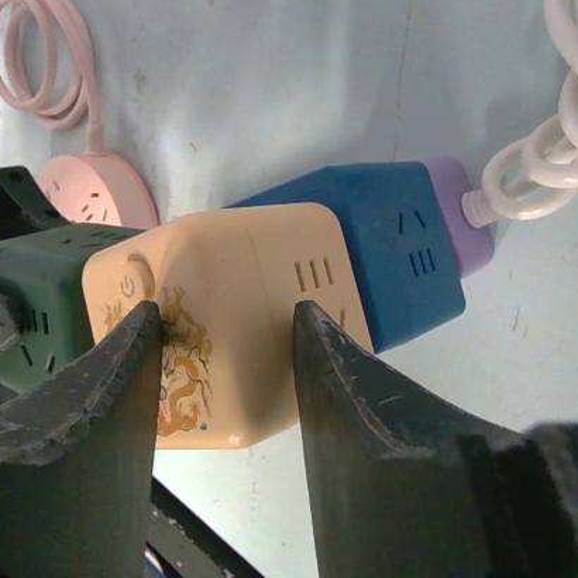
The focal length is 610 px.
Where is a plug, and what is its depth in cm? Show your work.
Position in the image: (227, 264)
Edges: (197, 213), (261, 438)
Span in the image = sqrt((261 - 197)**2 + (438 - 213)**2) = 234 px
Actual span ~ 5.4 cm
Depth = focal length * actual span / span in the image = 610 * 5.4 / 234 = 14.1 cm
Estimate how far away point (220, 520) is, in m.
0.394
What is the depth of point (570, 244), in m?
0.224
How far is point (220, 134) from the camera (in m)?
0.327
